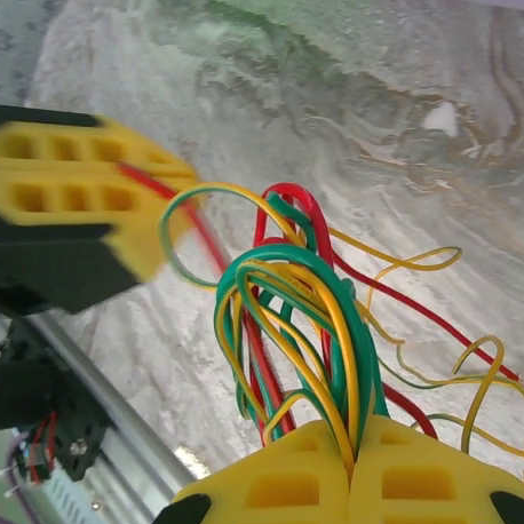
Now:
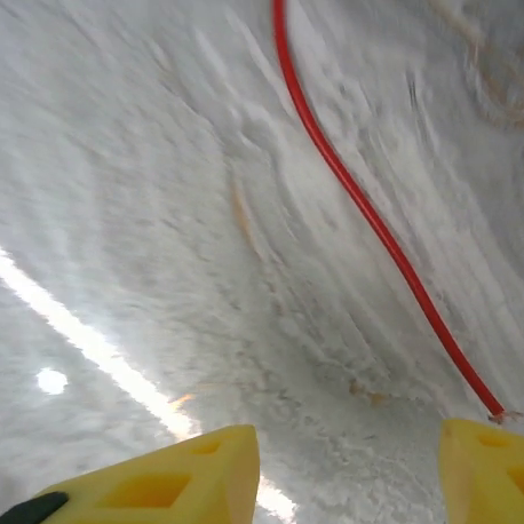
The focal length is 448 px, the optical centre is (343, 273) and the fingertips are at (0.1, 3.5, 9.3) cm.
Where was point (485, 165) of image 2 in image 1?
[425, 215]
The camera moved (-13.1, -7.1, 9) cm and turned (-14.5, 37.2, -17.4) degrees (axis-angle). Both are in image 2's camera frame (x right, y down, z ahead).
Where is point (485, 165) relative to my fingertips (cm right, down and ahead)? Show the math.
Same point in image 1: (425, 215)
Lens distortion: small
Without the rotation = (425, 215) rotated by (14.5, -37.2, 17.4) degrees = (153, 62)
Disparity in x = 153 - 485 = -332 px
Pixels from centre = 153 - 343 = -190 px
Depth = (focal length * move right - pixels from centre * move ahead) / disparity = (448 * (-13.1) - (-190) * 9) / (-332) = (-5868.8 - (-1710)) / (-332) = -4158.8 / (-332) = 12.5 cm
Right of the camera = (x - centre x) * depth / focal length = (485 - 343) * 12.5 / 448 = 4.0 cm
Down from the camera = (y - centre y) * depth / focal length = (165 - 273) * 12.5 / 448 = -3.0 cm
Offset = (right, down, depth) - fingertips = (4.0, -3.0, 12.5) - (0.1, 3.5, 9.3) = (3.9, -6.5, 3.2) cm
Is that point where the fingertips would close? no
